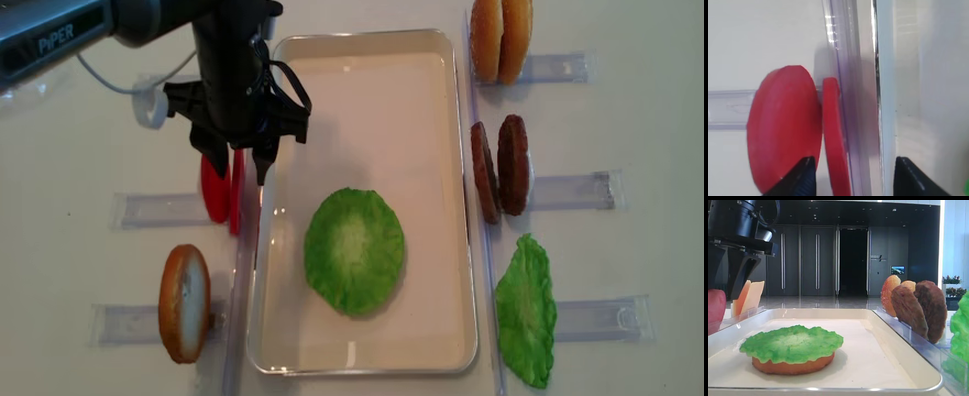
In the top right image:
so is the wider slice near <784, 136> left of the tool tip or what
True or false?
True
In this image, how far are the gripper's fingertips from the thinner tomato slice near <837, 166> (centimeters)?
0.9 centimeters
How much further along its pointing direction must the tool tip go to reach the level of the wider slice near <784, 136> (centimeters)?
1.2 centimeters
